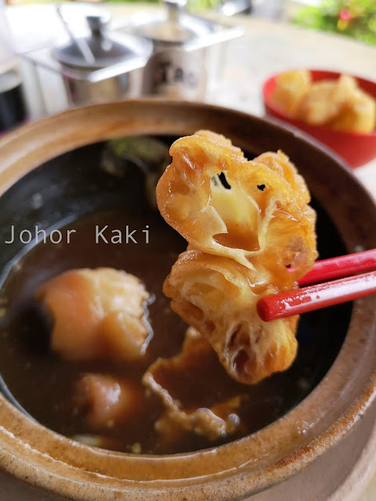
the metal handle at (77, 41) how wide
1.1 centimeters.
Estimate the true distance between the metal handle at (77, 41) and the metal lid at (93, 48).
1.6 centimeters.
